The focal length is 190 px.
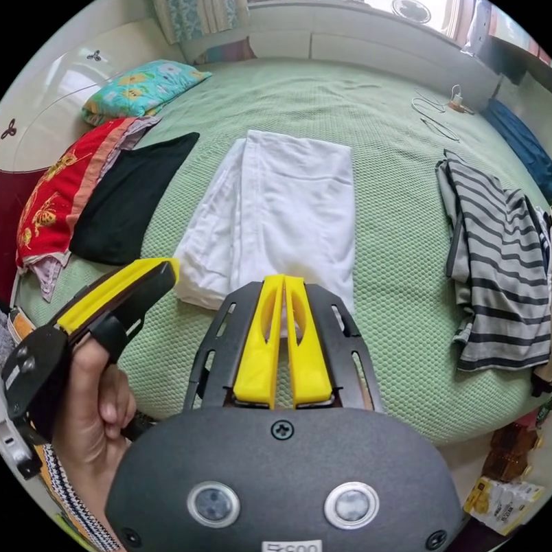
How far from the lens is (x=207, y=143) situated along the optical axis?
1.108ft

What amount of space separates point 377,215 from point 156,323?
0.34m

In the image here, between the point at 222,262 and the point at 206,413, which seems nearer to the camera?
the point at 206,413

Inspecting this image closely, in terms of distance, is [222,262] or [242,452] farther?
[222,262]

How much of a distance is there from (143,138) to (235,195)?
51.0cm

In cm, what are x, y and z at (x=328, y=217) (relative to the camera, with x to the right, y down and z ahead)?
(6.6, -7.4, 23.2)

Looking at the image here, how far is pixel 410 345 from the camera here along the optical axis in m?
0.18

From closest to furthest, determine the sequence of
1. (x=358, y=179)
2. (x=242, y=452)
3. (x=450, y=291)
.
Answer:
1. (x=242, y=452)
2. (x=450, y=291)
3. (x=358, y=179)

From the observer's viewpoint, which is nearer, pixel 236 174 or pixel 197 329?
pixel 197 329

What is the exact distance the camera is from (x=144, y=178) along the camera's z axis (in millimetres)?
314

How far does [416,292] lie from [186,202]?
0.36 m

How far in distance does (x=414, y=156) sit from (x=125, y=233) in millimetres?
552

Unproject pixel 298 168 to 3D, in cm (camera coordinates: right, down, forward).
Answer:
(3.0, -15.7, 25.5)

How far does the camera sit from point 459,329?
169 mm

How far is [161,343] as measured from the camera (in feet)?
0.72

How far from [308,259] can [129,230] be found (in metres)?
0.29

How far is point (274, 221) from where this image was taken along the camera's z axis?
0.23m

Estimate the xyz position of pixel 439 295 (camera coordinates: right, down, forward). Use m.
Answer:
(0.218, 0.024, 0.198)

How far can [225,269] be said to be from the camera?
217 mm

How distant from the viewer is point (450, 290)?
196 mm

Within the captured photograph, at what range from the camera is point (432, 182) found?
0.845 ft

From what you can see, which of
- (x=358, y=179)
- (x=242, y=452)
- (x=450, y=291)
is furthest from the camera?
(x=358, y=179)

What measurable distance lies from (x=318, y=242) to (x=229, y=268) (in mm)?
105
